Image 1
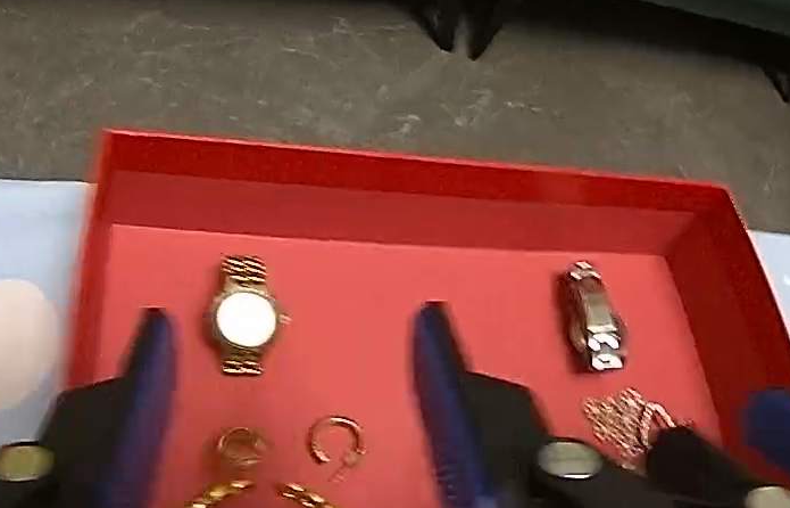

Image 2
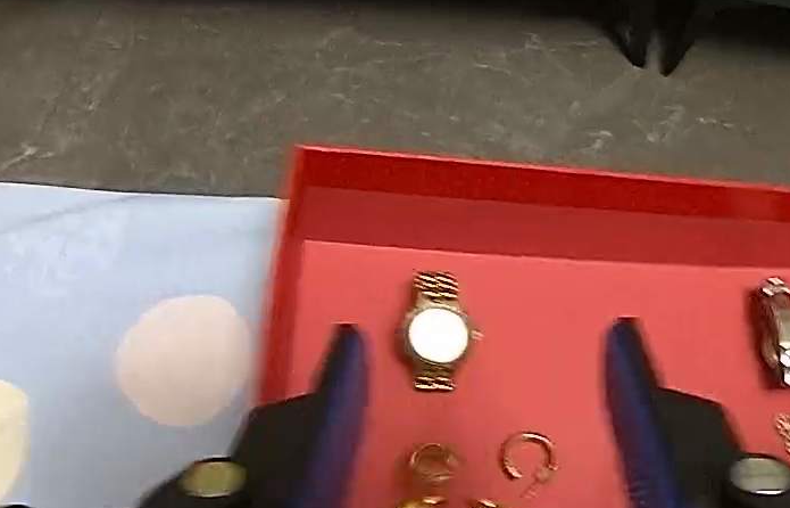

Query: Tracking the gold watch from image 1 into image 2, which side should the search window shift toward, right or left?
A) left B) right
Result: B
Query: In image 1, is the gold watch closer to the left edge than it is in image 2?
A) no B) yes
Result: B
